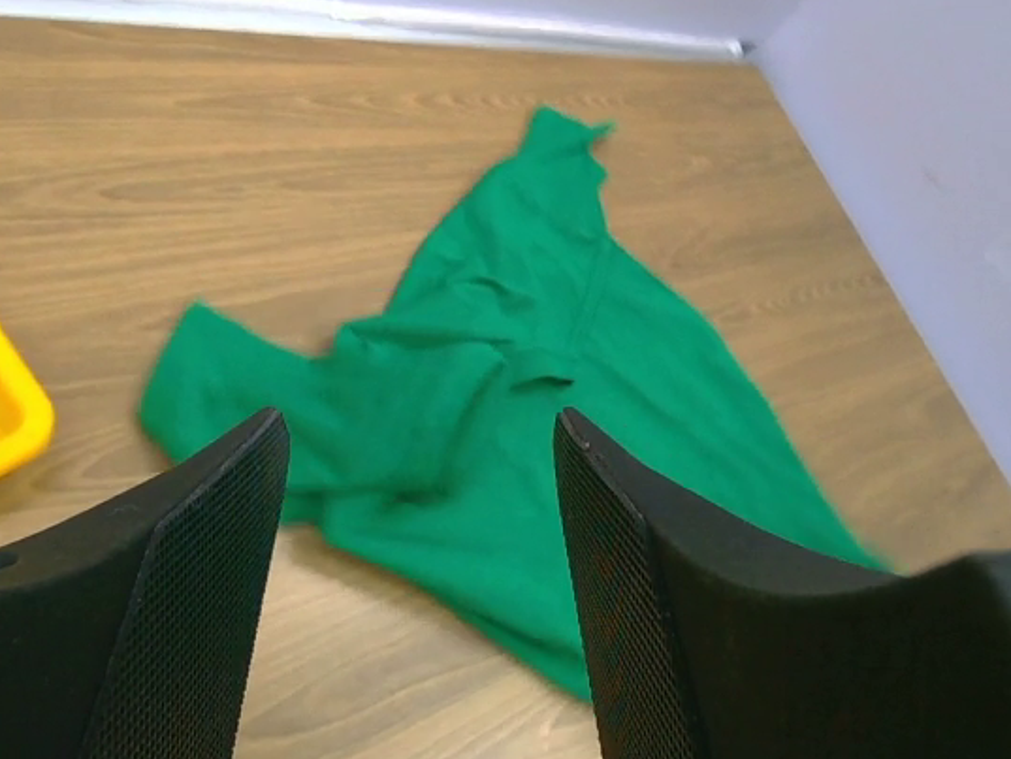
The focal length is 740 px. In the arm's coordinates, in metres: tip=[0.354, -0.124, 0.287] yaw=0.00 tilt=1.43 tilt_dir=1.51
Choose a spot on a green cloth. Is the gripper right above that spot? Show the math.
Green cloth: at (520, 317)
Spot straight below the gripper: (208, 621)
Gap right in the image ~ 0.186 m
Gap up in the image ~ 0.221 m
Image right, in the arm's axes = (cos(yaw), sin(yaw)) = (cos(0.00), sin(0.00)) = (1.000, 0.000)
Image up, in the arm's axes = (-sin(yaw), cos(yaw)) = (0.000, 1.000)
Move = gap right * image right + gap up * image up = 0.186 * (1.000, 0.000) + 0.221 * (0.000, 1.000) = (0.186, 0.221) m
Target = tip + move = (0.354, -0.124) + (0.186, 0.221) = (0.540, 0.097) m
Distance to move = sqrt(0.186**2 + 0.221**2) = 0.289 m
Lined up (within 0.02 m)? 0.289 >= 0.02, so no
